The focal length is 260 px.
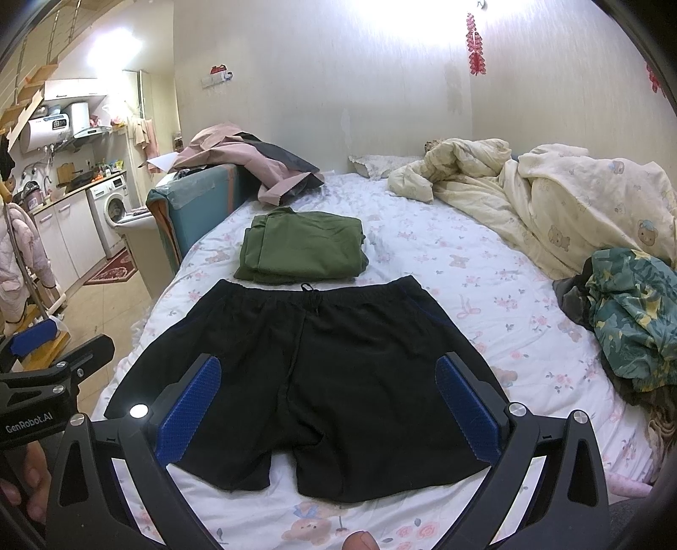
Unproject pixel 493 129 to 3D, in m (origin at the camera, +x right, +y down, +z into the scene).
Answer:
(1.024, -0.958, 1.168)

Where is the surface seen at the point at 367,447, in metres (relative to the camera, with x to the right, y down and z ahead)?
(0.040, 0.170, 0.230)

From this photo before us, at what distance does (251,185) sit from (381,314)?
0.96m

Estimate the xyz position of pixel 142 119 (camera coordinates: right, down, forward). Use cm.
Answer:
(-215.0, -189.7, 196.9)

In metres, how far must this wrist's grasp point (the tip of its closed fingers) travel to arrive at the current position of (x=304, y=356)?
0.24

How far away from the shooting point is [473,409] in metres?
0.07

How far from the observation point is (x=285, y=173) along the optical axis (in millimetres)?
1041

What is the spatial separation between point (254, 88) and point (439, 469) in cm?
188.7

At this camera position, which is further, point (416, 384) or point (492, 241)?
point (492, 241)

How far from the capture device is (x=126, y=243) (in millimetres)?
825

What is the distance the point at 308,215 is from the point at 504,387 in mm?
544

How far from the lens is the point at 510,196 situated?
657mm

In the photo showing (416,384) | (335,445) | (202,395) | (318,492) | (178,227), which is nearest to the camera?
(202,395)

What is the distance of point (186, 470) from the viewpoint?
201 mm

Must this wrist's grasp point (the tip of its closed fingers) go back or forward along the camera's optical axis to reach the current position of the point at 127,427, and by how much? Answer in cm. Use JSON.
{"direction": "back", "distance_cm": 7.8}

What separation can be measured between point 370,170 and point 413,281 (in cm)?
107.5

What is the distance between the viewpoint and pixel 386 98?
1.33 metres

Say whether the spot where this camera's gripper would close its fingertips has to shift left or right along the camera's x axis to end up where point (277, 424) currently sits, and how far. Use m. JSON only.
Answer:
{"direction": "left", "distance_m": 0.059}

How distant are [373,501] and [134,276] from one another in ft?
6.93

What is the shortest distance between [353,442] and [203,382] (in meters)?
0.21

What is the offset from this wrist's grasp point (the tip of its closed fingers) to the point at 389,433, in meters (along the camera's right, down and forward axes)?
(0.064, 0.125, 0.114)

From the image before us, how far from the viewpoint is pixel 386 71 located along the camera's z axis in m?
1.23

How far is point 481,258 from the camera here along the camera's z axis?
547 millimetres

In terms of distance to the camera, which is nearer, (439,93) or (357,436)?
(357,436)

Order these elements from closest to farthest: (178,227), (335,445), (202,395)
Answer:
(202,395), (335,445), (178,227)

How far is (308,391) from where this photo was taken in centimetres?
29.9

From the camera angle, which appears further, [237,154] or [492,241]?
[237,154]
